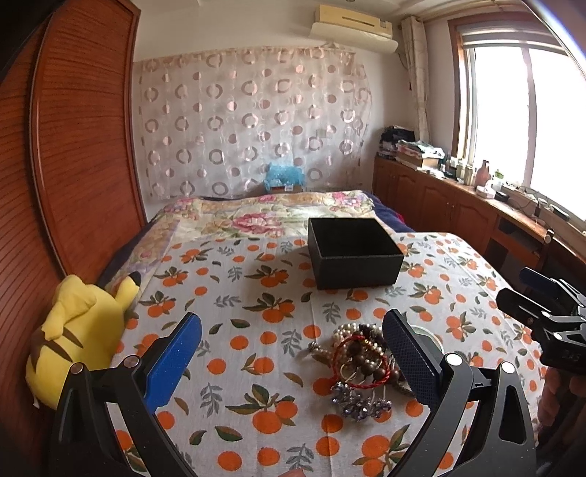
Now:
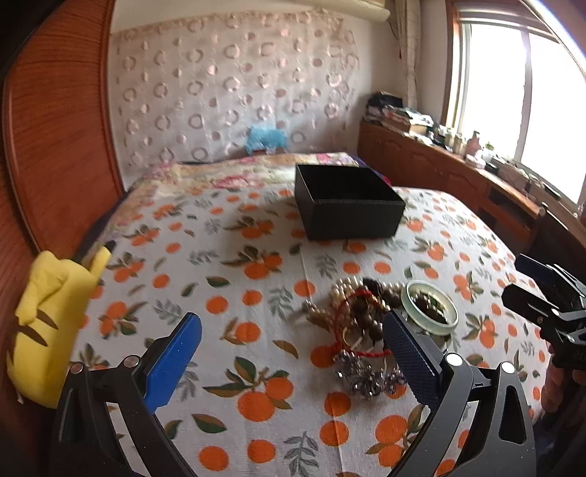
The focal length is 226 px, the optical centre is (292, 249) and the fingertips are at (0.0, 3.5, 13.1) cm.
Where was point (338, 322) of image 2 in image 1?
[336, 360]
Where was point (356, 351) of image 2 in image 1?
[350, 383]
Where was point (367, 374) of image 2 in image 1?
[357, 402]
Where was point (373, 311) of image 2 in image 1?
[365, 352]
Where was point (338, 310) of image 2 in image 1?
[337, 351]
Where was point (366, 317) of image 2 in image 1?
[359, 357]
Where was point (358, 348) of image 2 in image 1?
[351, 380]
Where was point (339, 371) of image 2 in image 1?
[335, 398]
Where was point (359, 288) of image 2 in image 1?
[355, 333]
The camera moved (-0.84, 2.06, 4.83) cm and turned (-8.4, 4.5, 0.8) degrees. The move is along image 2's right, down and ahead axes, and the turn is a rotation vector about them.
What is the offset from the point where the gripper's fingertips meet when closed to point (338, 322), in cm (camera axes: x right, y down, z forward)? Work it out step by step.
In image 1: (336, 360)
Lens distortion: too large to triangulate
Estimated depth ≈ 18.2 cm
Right of the camera ≈ 3.9 cm
Down from the camera ≈ 6.2 cm
Offset = (right, down, depth) − fingertips = (3.9, 6.2, 18.2) − (0.0, 3.5, 13.1) = (3.9, 2.7, 5.1) cm
Between the fingers? no
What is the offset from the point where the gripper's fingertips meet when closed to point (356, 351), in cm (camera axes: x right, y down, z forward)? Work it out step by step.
In image 1: (350, 383)
Lens distortion: too large to triangulate
Estimated depth ≈ 15.6 cm
Right of the camera ≈ 4.9 cm
Down from the camera ≈ 7.8 cm
Offset = (right, down, depth) − fingertips = (4.9, 7.8, 15.6) − (0.0, 3.5, 13.1) = (4.9, 4.3, 2.5) cm
Between the fingers? no
